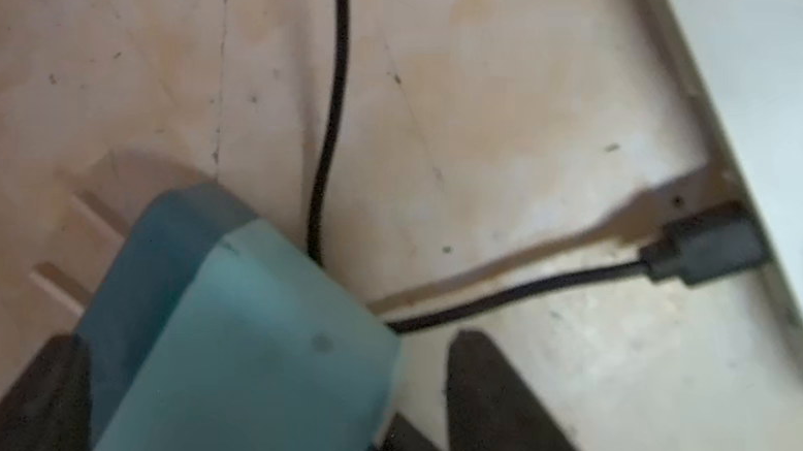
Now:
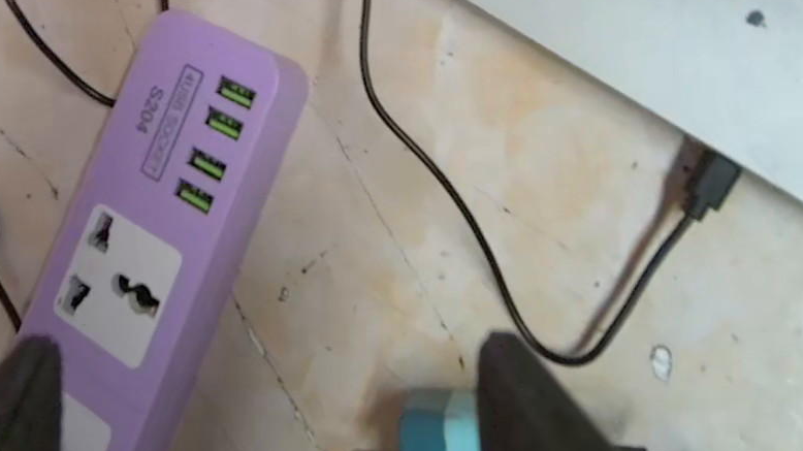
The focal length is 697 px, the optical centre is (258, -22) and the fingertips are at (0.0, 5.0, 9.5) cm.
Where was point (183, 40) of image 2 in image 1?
out of view
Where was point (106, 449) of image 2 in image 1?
out of view
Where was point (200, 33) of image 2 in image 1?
out of view
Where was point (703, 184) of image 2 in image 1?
[696, 241]
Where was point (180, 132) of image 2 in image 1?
out of view
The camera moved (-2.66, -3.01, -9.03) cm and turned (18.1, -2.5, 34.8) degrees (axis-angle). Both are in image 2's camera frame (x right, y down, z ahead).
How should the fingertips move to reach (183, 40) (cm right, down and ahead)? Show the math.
In image 1: out of view, so can't triangulate
Estimated depth ≈ 21.9 cm
Right of the camera ≈ -2.4 cm
Down from the camera ≈ 1.8 cm
From the fingertips = (right, down, depth) - fingertips = (-2.4, 1.8, 21.9) - (0.0, 5.0, 9.5) = (-2.4, -3.2, 12.4) cm
Between the fingers? no
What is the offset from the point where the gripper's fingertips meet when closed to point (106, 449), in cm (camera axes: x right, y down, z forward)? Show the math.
In image 1: out of view, so can't triangulate
Estimated depth ≈ 19.8 cm
Right of the camera ≈ -4.3 cm
Down from the camera ≈ 12.6 cm
From the fingertips = (right, down, depth) - fingertips = (-4.3, 12.6, 19.8) - (0.0, 5.0, 9.5) = (-4.3, 7.6, 10.3) cm
Between the fingers? no
